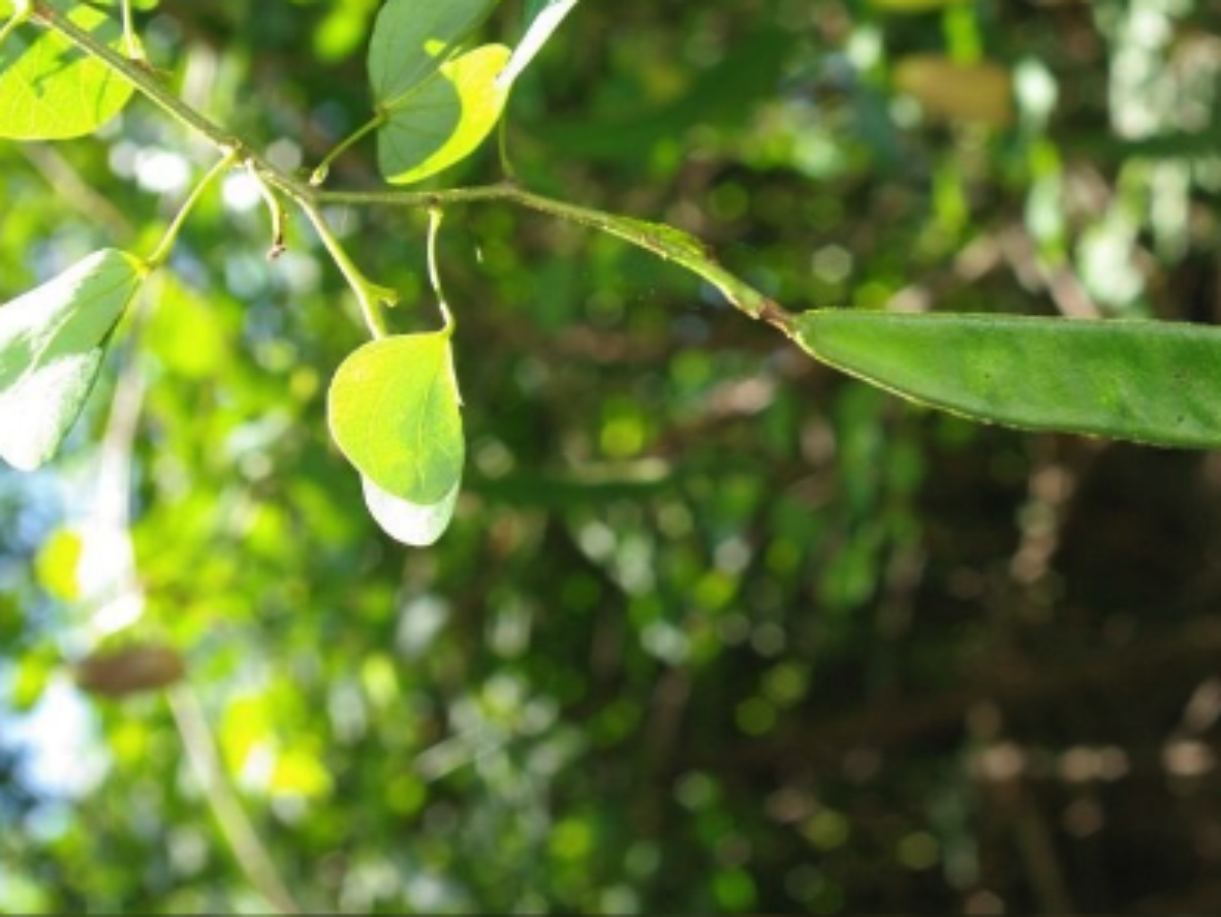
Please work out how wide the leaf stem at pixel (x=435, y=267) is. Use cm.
0.1cm

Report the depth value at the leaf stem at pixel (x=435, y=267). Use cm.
Estimated at 42.8cm.

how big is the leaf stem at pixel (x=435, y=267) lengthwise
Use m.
0.014m end to end.

